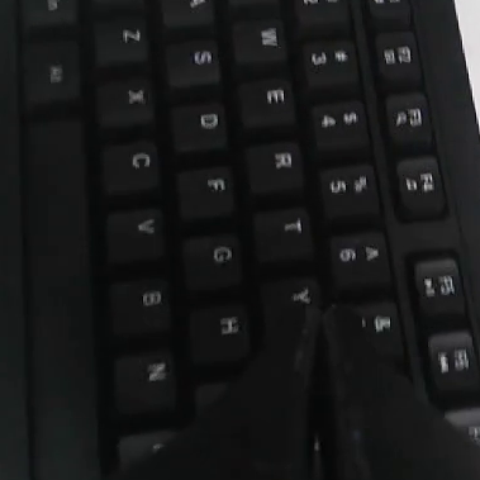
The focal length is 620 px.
The keyboard at column 199, row 122: offset from the fingertips, in the hand frame? No need to be exact. Use a full sentence.
My fingers reach the keyboard at column 199, row 122 once I move 1 inch left, 1 inch up and 3 inches forward.
